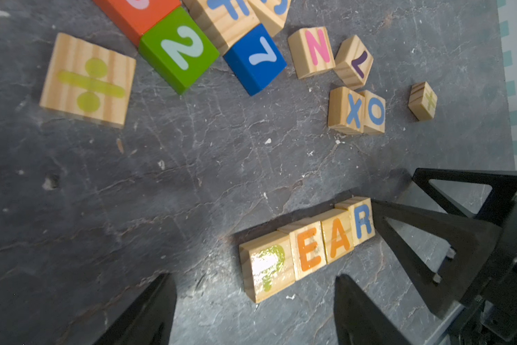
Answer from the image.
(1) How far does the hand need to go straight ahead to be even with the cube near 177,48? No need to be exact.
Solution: 7 centimetres
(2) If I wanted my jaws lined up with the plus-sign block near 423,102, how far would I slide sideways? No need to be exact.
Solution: Right: 19 centimetres
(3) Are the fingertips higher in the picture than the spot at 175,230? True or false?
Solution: False
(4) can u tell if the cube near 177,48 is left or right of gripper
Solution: Left
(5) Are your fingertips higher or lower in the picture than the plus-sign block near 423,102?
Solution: Lower
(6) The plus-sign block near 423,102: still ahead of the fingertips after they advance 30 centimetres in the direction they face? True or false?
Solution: False
